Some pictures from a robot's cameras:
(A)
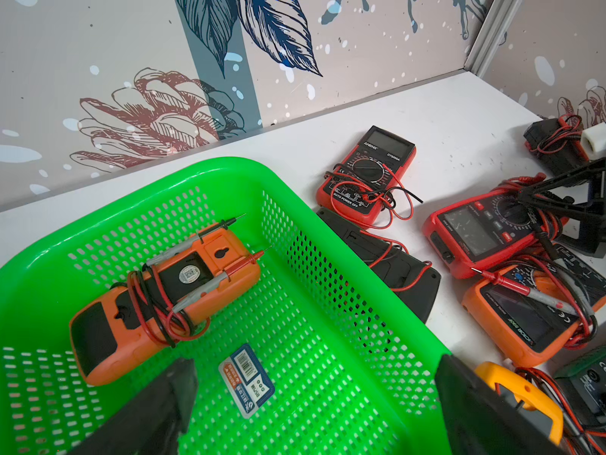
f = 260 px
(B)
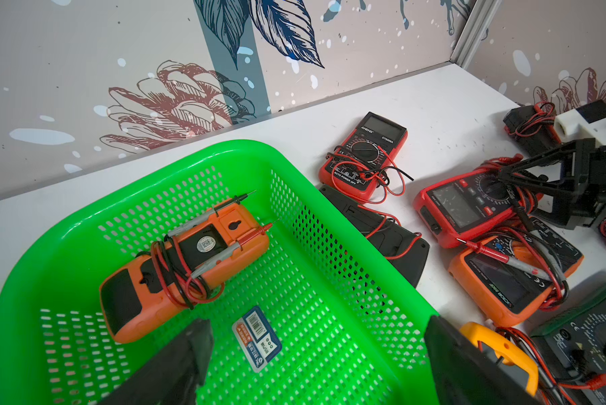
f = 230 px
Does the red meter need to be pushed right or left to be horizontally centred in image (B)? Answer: left
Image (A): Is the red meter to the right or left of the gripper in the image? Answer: right
